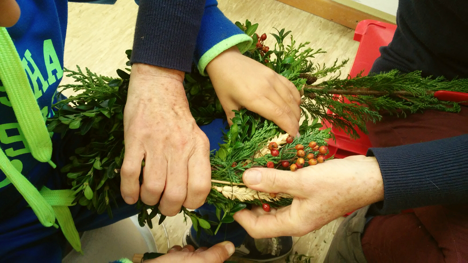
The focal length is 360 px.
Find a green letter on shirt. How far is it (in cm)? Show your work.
Pixel: (54, 63)
Edge pixels: (47, 39), (54, 81)
Apparent size = sqrt((54 - 47)^2 + (81 - 39)^2) = 43 px
Real size: about 5.0 cm
Depth = focal length * real size / apparent size = 360 * 5.0 / 43 = 41.9 cm
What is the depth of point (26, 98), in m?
0.360
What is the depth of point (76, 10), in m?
0.988
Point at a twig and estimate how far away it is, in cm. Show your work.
Pixel: (364, 91)
Edge pixels: (304, 88), (433, 93)
Apparent size = sqrt((433 - 304)^2 + (93 - 88)^2) = 129 px
Real size: about 20.4 cm
Depth = focal length * real size / apparent size = 360 * 20.4 / 129 = 56.9 cm
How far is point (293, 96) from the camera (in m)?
0.452
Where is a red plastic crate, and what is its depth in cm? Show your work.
Pixel: (363, 64)
Edge pixels: (341, 157), (376, 21)
Apparent size = sqrt((376 - 341)^2 + (157 - 21)^2) = 140 px
Real size: about 30.9 cm
Depth = focal length * real size / apparent size = 360 * 30.9 / 140 = 79.5 cm
